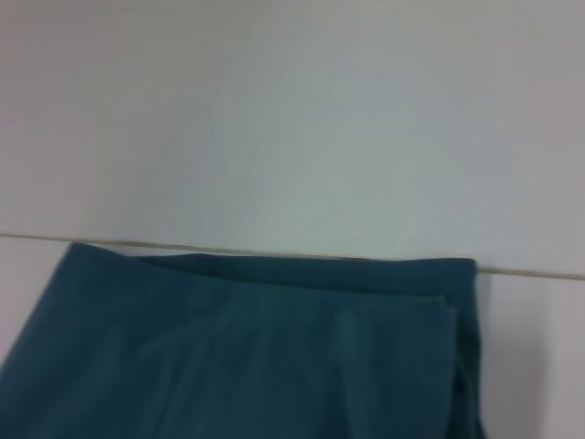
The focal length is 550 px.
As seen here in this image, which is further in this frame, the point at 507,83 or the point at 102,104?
the point at 102,104

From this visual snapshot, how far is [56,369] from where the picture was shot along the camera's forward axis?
0.280 m

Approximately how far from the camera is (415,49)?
429 mm

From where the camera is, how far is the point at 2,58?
1.722 feet

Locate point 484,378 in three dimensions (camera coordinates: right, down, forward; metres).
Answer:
(0.088, 0.074, 0.264)

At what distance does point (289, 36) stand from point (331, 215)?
20.2 cm

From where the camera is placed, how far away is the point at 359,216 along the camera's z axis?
337mm

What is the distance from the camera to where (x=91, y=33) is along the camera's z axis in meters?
0.525

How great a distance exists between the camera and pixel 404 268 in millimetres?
305

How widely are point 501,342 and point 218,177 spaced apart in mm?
206

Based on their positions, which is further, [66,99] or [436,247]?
[66,99]

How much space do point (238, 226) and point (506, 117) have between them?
0.190 metres

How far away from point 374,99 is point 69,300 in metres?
0.243

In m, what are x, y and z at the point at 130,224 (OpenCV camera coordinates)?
(-0.110, 0.002, 0.363)

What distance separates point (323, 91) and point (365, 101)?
34 mm

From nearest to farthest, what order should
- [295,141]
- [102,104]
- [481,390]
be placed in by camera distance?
[481,390]
[295,141]
[102,104]

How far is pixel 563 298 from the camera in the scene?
28.3cm

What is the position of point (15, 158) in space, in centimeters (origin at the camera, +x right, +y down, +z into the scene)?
(-21.6, -4.8, 42.6)

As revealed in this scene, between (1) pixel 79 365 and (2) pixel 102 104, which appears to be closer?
(1) pixel 79 365

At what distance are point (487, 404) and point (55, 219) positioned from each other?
11.45 inches

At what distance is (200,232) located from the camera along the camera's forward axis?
349 millimetres

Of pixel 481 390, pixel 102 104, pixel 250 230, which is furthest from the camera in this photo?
pixel 102 104

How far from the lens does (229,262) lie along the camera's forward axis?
1.076 ft
